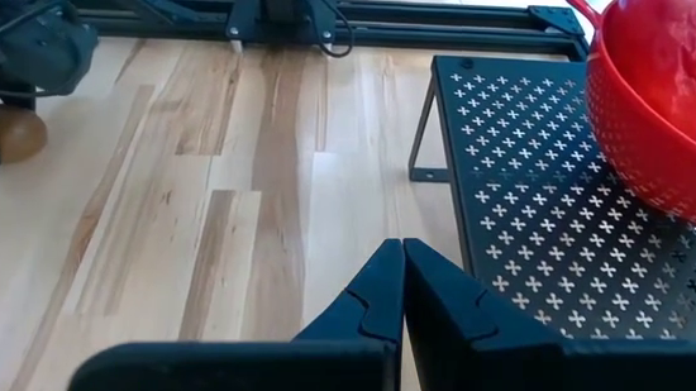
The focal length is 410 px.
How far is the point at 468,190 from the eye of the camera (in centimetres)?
21.2

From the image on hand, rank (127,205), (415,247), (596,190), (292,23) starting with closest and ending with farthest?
(415,247), (596,190), (127,205), (292,23)

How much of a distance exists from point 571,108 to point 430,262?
0.219 meters

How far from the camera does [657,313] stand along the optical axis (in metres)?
0.177

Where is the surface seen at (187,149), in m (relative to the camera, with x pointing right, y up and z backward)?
(-0.152, 0.044, -0.398)

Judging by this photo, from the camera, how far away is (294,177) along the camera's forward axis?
0.383 metres

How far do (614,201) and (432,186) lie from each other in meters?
0.182

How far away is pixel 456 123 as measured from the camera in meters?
0.240

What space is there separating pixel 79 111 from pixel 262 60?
19.5cm

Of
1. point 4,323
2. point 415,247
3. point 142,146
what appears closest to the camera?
point 415,247

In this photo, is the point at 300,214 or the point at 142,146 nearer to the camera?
the point at 300,214

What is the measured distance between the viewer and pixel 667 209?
0.184 meters

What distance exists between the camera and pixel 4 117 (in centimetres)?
35.8

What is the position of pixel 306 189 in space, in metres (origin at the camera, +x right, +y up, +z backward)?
(-0.037, 0.006, -0.376)

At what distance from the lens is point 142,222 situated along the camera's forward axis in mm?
353

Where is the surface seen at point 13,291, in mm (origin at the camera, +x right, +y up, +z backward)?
(-247, -71, -316)

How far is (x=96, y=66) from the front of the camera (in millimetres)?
462

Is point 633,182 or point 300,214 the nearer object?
point 633,182

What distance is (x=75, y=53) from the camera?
317 mm

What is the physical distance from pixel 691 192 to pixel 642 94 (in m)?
0.046

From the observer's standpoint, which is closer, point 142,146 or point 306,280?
point 306,280

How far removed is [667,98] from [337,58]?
1.231 ft

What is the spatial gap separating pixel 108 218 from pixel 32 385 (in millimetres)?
128
